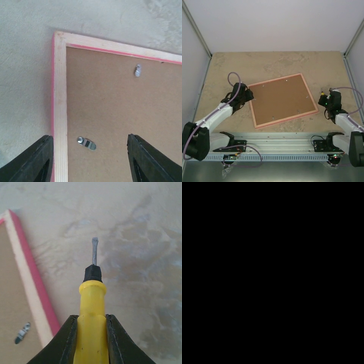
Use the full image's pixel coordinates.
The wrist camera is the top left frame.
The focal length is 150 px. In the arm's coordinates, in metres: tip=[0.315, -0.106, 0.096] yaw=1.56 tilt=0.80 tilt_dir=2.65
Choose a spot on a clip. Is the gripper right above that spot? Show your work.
Clip: pixel (87, 143)
Where the gripper would land: (61, 137)
Gap right in the image ≈ 0.033 m
Gap up in the image ≈ -0.009 m
Image right, in the arm's axes = (cos(yaw), sin(yaw)) = (cos(1.56), sin(1.56)) = (0.011, 1.000)
Image up, in the arm's axes = (-sin(yaw), cos(yaw)) = (-1.000, 0.011)
Move = gap right * image right + gap up * image up = 0.033 * (0.011, 1.000) + (-0.009) * (-1.000, 0.011) = (0.009, 0.033) m
Goal = tip + move = (0.315, -0.106) + (0.009, 0.033) = (0.324, -0.073) m
Distance to move = sqrt(0.009^2 + 0.033^2) = 0.034 m
Lined up (within 0.02 m)? 0.034 >= 0.02, so no
